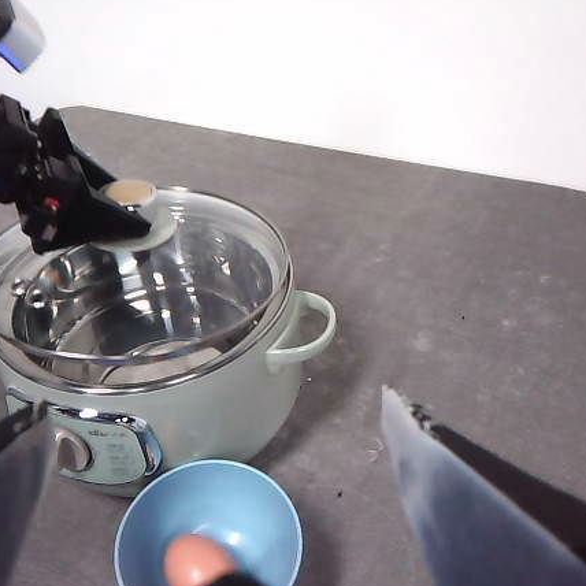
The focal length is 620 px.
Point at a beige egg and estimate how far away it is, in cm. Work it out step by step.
Pixel: (197, 562)
Edge pixels: (165, 580), (220, 546)
Span in pixels = sqrt((220 - 165)^2 + (580 - 546)^2) = 65 px
Physical span ≈ 4.3 cm
Depth = focal length * physical span / span in pixels = 620 * 4.3 / 65 = 41.0 cm
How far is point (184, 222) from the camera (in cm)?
52.3
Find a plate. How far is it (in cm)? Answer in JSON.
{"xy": [140, 540], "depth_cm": 41.6}
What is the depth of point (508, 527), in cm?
8.9
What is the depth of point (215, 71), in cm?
91.6
